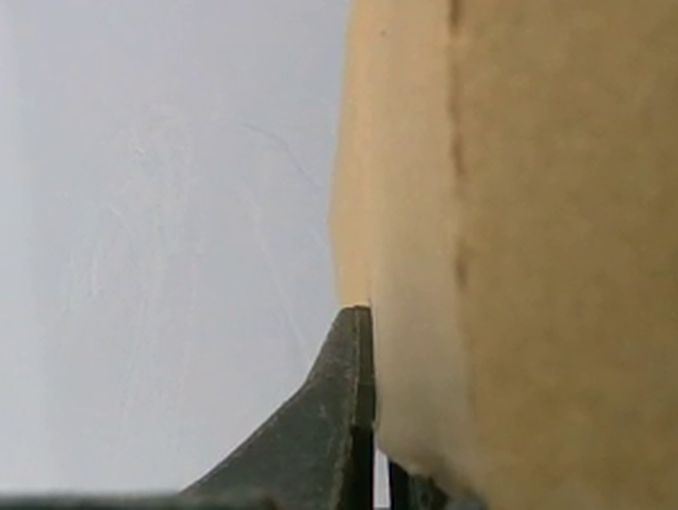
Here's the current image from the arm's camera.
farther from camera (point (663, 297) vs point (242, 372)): point (242, 372)
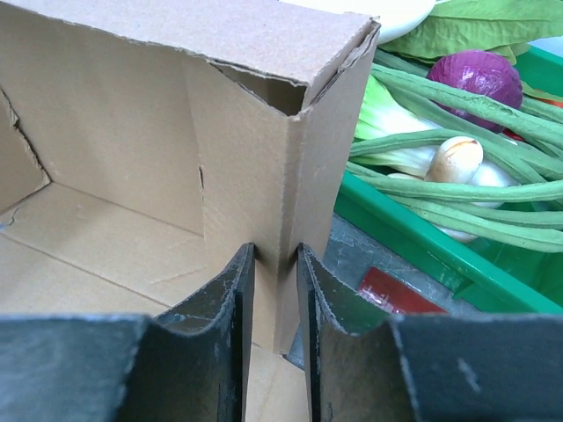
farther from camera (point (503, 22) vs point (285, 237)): point (503, 22)
